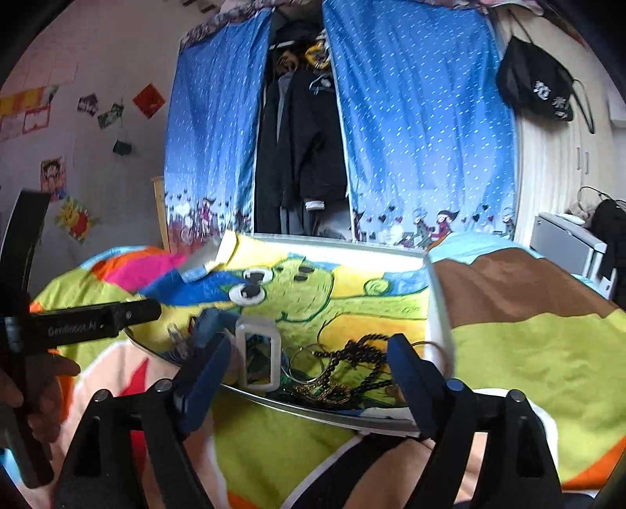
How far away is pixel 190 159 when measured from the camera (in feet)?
3.347

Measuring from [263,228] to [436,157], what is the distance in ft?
2.499

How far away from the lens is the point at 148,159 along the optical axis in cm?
178.4

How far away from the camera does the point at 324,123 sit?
0.801 m

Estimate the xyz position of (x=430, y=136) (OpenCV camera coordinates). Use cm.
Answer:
(41.7, -46.7, 65.3)

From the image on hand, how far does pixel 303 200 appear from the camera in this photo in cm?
100.1

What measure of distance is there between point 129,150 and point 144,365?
2327 mm

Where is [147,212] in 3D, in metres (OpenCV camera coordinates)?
(-1.580, -0.587, 1.917)

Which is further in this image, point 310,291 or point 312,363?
point 310,291

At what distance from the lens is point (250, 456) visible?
151mm

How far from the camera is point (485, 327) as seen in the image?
0.211 m

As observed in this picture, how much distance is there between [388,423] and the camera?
144mm

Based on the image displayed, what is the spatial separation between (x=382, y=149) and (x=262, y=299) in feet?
2.329

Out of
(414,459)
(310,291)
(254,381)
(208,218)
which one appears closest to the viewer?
(414,459)

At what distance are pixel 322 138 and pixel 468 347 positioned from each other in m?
0.873

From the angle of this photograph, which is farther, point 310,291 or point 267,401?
point 310,291

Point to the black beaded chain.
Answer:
[360, 360]

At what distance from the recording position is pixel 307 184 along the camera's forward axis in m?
0.934
